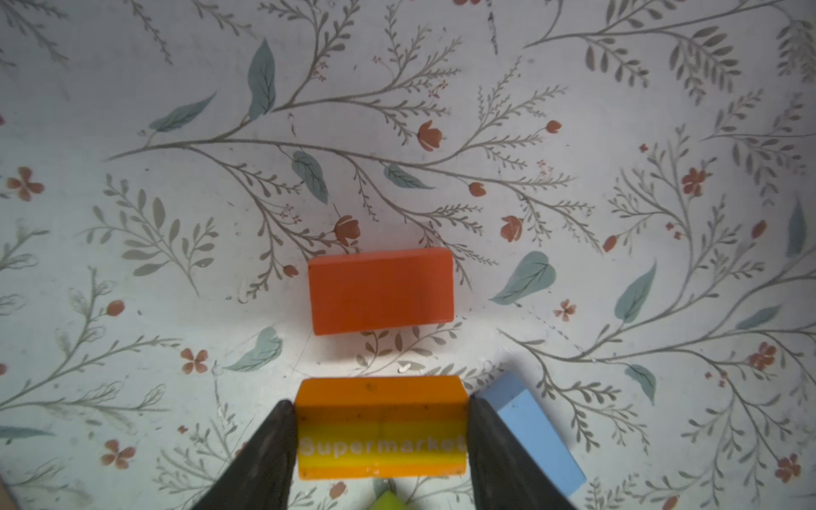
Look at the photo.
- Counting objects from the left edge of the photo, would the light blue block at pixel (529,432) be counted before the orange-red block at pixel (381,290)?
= no
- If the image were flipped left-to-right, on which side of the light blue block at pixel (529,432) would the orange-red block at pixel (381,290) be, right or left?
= right
